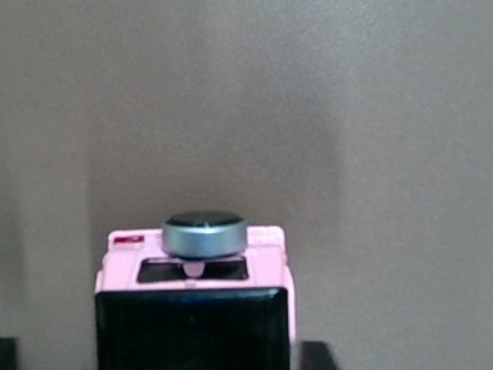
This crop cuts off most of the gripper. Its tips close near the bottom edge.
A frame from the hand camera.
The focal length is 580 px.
Determine whether the jeep at 195,364 is within 0.8 inches of the end-effector fingertips.
A) No B) Yes
Answer: A) No
